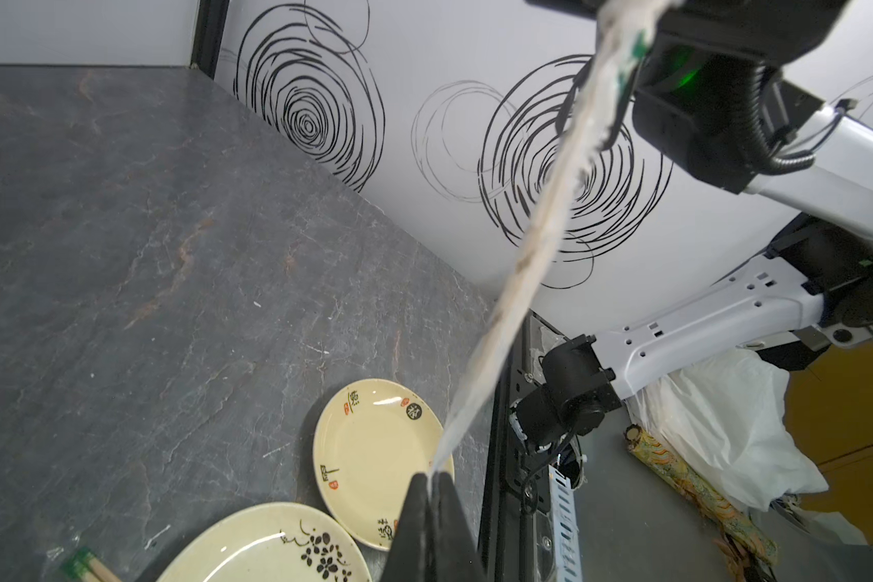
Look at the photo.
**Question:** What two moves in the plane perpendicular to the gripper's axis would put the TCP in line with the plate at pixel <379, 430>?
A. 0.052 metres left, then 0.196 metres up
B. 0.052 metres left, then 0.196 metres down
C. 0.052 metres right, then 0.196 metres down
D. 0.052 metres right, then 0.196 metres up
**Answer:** B

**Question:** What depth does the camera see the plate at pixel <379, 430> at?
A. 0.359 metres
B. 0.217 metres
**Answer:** A

